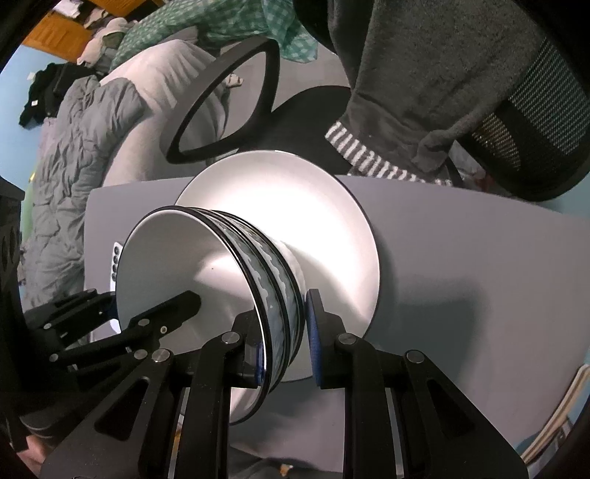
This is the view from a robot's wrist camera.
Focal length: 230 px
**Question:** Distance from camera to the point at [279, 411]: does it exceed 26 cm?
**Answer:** No.

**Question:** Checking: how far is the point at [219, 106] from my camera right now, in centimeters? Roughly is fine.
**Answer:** 84

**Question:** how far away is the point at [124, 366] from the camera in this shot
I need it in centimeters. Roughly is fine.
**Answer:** 6

